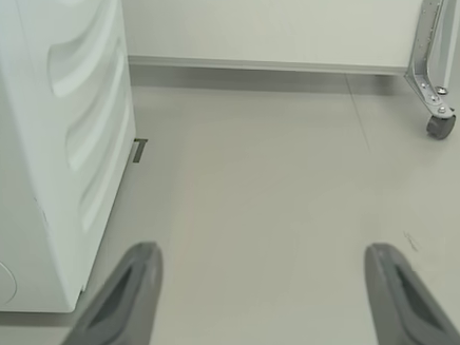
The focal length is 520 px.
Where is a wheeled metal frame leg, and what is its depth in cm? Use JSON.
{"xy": [433, 92], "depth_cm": 107.6}
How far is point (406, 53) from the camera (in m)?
1.101
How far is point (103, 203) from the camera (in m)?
0.760
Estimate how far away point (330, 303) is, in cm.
69.9
